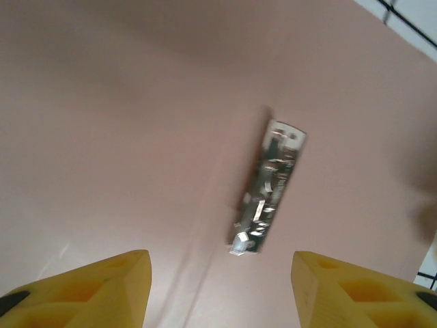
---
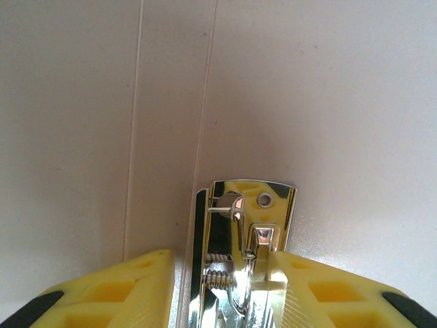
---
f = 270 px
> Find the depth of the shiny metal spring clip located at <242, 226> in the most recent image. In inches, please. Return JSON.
{"result_in": 3.6}
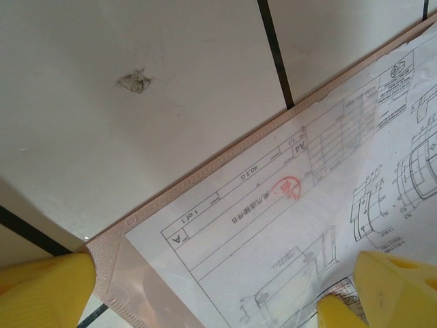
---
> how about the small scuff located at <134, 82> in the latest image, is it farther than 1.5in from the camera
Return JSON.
{"result": true}
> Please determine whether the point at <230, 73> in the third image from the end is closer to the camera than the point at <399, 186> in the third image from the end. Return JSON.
{"result": true}
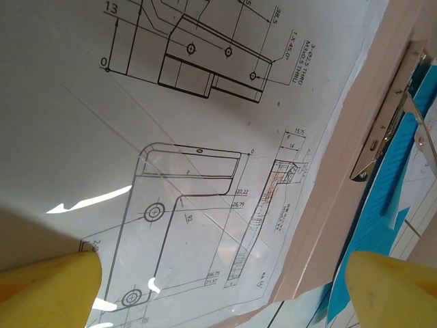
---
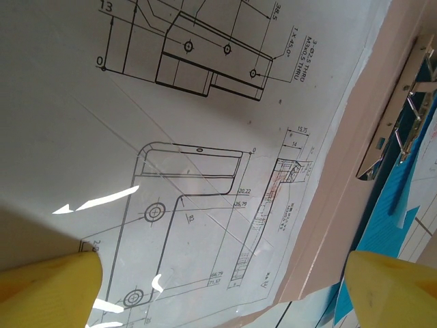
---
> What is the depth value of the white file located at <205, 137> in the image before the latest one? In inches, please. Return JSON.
{"result_in": 3.9}
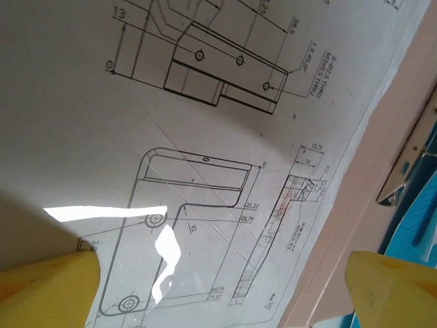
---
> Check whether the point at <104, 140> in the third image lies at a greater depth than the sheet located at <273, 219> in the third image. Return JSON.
{"result": false}
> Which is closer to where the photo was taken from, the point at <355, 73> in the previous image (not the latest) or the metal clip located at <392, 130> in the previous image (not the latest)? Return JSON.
{"result": "point at <355, 73> in the previous image (not the latest)"}
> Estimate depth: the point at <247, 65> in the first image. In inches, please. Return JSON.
{"result_in": 7.2}
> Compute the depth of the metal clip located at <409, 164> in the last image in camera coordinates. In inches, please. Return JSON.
{"result_in": 6.8}
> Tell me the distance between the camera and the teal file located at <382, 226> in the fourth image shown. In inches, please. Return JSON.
{"result_in": 11.9}
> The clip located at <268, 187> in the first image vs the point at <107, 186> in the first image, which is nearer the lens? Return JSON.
{"result": "point at <107, 186> in the first image"}
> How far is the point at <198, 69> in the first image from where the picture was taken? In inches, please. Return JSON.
{"result_in": 6.8}
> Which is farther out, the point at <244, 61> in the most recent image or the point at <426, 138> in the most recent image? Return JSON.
{"result": "point at <426, 138> in the most recent image"}
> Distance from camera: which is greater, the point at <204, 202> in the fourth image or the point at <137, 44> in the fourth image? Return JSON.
{"result": "point at <204, 202> in the fourth image"}
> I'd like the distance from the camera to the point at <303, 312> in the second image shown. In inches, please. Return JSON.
{"result_in": 2.4}
